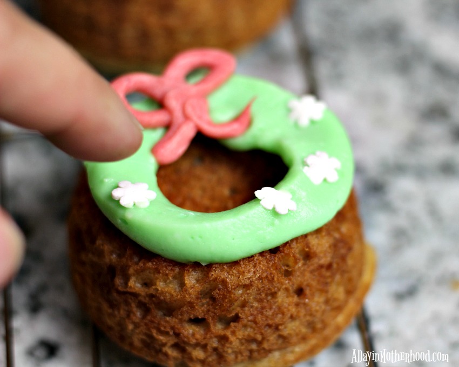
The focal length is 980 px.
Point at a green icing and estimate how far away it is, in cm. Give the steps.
Position in the image: (250, 215)
Edge pixels: (114, 222), (349, 144)
Span in the image = sqrt((349 - 114)**2 + (222 - 144)**2) = 248 px
Physical span ~ 5.1 cm
Distance from the camera = focal length * physical span / span in the image = 980 * 5.1 / 248 = 20.2 cm
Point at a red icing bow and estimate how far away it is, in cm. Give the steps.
Position in the image: (183, 101)
Edge pixels: (136, 118), (234, 70)
Span in the image = sqrt((234 - 136)**2 + (118 - 70)**2) = 109 px
Physical span ~ 2.4 cm
Distance from the camera = focal length * physical span / span in the image = 980 * 2.4 / 109 = 21.6 cm
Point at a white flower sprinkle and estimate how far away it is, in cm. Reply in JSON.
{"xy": [133, 194], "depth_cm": 19.8}
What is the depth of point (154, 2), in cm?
26.5
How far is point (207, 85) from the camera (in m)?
0.22
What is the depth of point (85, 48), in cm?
28.1
